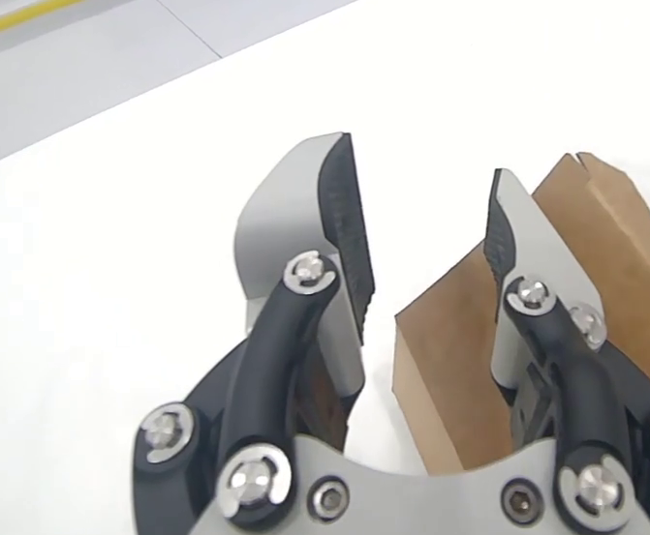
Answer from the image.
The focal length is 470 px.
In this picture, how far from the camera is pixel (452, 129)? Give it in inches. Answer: 12.6 inches or so.
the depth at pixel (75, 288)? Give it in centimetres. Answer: Roughly 29.9 centimetres from the viewpoint.
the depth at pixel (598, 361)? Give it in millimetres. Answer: Maybe 70 millimetres.
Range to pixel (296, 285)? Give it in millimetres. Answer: Maybe 89 millimetres.
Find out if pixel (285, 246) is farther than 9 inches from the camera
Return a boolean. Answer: false
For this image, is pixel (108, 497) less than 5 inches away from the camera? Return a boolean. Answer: false
